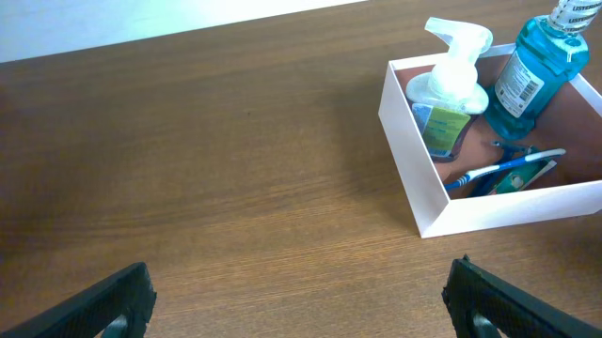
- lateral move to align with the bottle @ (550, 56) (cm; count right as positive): 25.2
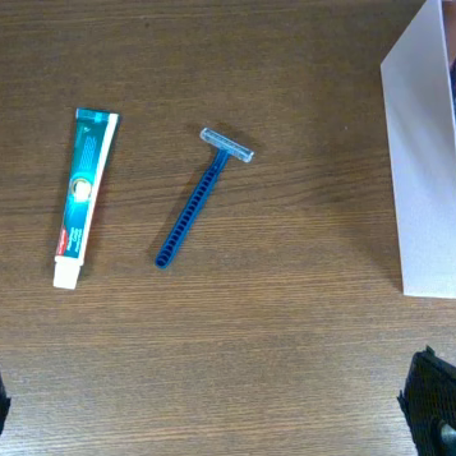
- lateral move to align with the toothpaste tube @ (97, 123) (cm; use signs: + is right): -8.9
